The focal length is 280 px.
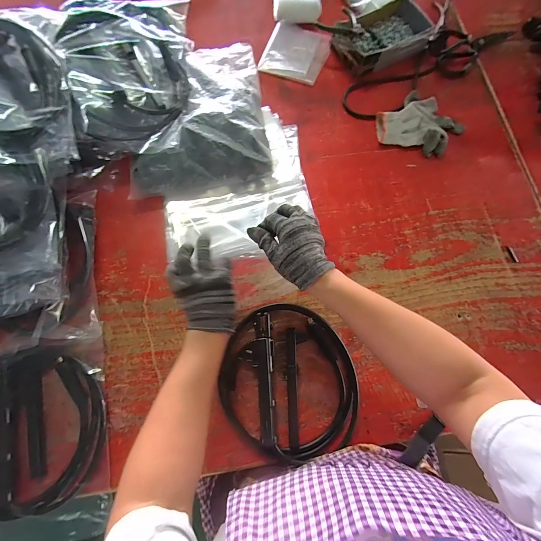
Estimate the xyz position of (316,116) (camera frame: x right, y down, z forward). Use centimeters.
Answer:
(10.1, -34.1, 64.1)

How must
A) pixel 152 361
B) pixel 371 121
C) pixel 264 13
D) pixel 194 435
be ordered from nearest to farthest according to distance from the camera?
pixel 194 435, pixel 152 361, pixel 371 121, pixel 264 13

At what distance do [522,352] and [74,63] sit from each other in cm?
93.9

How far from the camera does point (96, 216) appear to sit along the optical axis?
0.535 meters

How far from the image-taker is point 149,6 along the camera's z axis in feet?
2.140

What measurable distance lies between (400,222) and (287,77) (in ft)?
1.417

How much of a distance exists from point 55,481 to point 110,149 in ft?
1.870

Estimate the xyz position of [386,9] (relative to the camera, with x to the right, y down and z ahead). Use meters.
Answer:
(0.273, -0.612, 0.695)

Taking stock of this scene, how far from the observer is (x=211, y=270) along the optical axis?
37.4cm

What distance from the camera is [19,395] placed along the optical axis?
16.85 inches

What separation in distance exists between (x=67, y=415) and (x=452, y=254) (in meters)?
0.726

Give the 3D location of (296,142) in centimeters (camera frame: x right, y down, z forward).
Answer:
(5.5, -27.0, 61.2)

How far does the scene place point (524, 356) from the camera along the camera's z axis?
0.480 metres

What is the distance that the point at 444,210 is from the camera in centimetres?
56.3

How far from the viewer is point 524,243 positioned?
543mm

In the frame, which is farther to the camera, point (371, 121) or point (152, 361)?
point (371, 121)

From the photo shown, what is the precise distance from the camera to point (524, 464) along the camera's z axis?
0.708 ft

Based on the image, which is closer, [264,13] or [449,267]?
[449,267]

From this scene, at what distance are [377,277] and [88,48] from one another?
68.2 cm

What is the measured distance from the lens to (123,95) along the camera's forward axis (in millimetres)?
533

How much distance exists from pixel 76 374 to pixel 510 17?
4.073 feet

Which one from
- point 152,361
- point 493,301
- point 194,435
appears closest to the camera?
point 194,435

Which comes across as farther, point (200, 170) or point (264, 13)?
point (264, 13)
